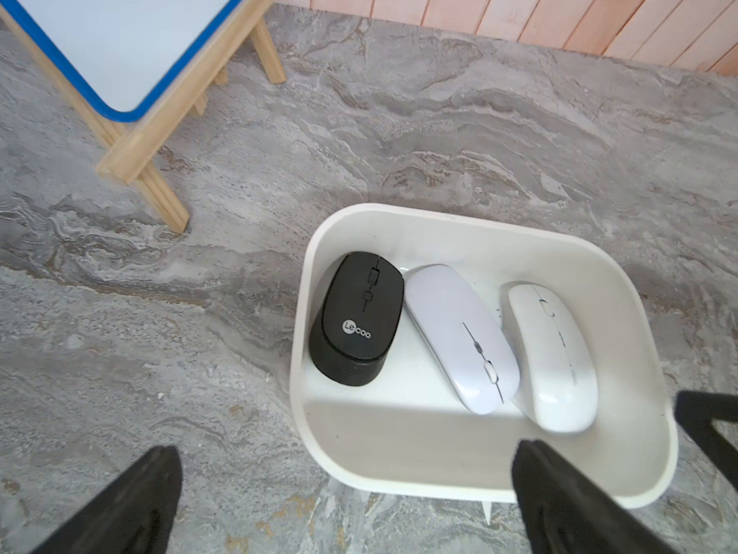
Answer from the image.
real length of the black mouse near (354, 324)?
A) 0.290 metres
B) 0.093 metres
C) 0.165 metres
B) 0.093 metres
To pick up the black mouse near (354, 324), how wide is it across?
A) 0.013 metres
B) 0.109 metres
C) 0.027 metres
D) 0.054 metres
D) 0.054 metres
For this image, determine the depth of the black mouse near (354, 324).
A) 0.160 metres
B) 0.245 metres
B) 0.245 metres
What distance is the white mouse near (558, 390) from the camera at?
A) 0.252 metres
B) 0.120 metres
A) 0.252 metres
